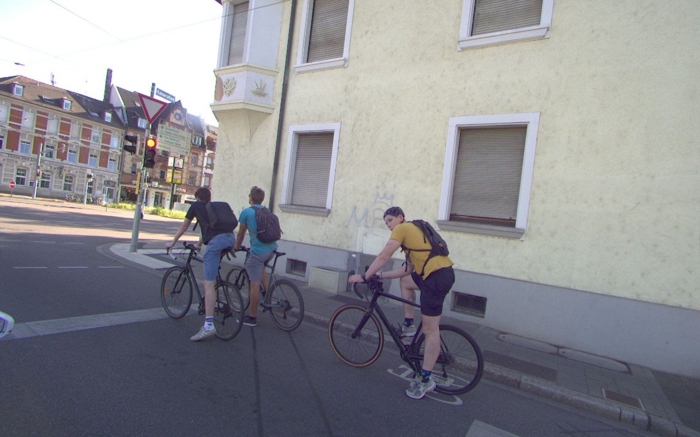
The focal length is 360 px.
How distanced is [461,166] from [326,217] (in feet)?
10.2

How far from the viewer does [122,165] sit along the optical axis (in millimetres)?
54627

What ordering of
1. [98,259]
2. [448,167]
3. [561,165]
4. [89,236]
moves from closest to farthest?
1. [561,165]
2. [448,167]
3. [98,259]
4. [89,236]

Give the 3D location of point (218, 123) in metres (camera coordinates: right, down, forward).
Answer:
(-3.79, -2.85, 10.20)

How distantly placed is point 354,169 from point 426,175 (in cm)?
165

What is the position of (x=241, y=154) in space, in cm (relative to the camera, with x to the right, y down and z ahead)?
(-301, -193, 979)

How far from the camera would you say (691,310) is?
492 centimetres

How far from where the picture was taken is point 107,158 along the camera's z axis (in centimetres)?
5286

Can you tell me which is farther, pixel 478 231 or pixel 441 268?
pixel 478 231

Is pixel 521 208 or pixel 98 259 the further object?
pixel 98 259

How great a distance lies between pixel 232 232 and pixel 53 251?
23.8ft

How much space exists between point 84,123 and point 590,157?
61675 mm

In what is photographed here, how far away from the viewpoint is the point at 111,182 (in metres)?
53.8

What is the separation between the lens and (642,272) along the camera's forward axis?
17.2ft

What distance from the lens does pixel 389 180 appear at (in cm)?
742

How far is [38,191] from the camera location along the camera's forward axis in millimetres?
46381

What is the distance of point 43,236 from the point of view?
11.1 meters

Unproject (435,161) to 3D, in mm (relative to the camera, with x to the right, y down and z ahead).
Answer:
(1611, -1233, 6947)

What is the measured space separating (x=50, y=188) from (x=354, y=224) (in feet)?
186

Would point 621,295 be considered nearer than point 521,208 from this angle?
Yes

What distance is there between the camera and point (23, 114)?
44405 millimetres

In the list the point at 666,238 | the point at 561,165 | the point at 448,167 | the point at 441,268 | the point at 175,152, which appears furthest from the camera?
the point at 175,152

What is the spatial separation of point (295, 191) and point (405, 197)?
300cm
